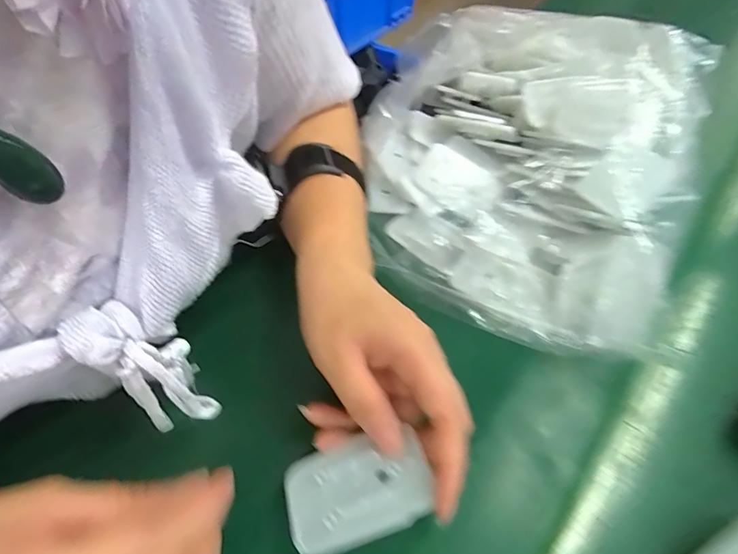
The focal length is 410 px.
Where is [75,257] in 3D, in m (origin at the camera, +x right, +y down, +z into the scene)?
(-0.120, -0.008, 0.171)

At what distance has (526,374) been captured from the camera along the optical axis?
0.246 m

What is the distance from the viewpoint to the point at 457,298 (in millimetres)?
270

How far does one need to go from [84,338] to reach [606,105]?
1.174ft

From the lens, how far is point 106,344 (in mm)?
182

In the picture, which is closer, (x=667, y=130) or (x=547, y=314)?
(x=547, y=314)

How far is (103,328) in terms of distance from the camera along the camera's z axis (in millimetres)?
183

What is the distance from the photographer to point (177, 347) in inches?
8.26

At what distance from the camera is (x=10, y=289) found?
0.162 m

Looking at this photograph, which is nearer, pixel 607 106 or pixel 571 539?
pixel 571 539

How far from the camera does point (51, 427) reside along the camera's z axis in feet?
0.745

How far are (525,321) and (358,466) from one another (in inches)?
5.27

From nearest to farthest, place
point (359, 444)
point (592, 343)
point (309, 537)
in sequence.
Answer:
point (309, 537) → point (359, 444) → point (592, 343)

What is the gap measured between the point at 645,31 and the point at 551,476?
14.08 inches

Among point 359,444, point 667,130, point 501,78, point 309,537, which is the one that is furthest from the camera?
point 501,78

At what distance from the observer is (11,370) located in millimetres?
164

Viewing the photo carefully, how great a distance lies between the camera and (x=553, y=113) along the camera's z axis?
0.308 metres

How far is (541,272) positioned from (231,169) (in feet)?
0.657

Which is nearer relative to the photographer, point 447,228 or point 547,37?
point 447,228

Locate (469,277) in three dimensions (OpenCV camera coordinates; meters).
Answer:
(0.069, 0.001, 0.279)

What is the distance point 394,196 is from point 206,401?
0.685ft

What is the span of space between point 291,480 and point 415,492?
6.4cm

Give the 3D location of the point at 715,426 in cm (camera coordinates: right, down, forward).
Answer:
(21.2, 9.1, 24.5)
